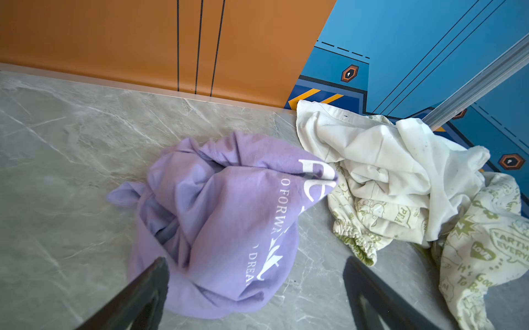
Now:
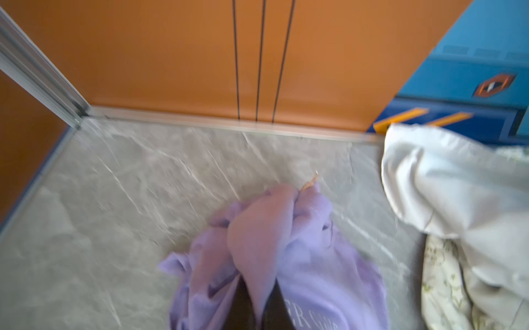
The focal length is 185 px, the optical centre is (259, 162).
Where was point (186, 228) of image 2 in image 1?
[133, 172]
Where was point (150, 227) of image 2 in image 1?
[87, 173]
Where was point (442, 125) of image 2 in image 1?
[329, 103]
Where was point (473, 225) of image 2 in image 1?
[348, 144]
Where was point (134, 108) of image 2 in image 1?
[45, 68]
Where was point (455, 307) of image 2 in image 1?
[345, 198]
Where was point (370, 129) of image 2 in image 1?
[287, 105]
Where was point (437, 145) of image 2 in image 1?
[327, 112]
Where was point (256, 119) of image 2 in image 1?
[195, 91]
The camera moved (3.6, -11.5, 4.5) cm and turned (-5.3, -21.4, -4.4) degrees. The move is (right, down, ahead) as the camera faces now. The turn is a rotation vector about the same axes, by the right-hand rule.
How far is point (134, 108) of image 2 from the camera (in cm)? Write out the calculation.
In image 1: (45, 68)
Lens distortion: small, but non-square pixels can throw off triangulation
Estimated depth ~ 39.6 cm
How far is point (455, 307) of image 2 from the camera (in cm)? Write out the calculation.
In image 1: (345, 198)
Lens distortion: small, but non-square pixels can throw off triangulation
Estimated depth ~ 22.6 cm
